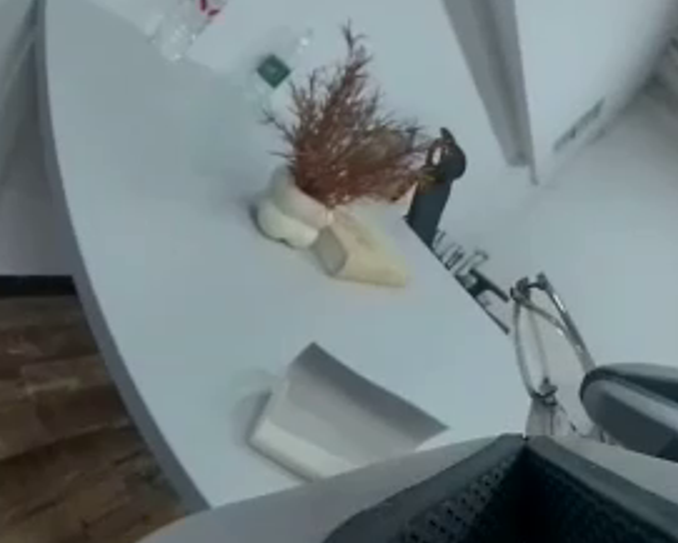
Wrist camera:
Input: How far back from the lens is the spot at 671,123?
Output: 240.6cm
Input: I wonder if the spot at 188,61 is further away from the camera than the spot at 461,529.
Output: yes
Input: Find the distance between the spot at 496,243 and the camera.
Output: 333.8cm
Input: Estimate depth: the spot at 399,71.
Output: 119.0cm
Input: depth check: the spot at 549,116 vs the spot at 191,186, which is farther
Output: the spot at 549,116
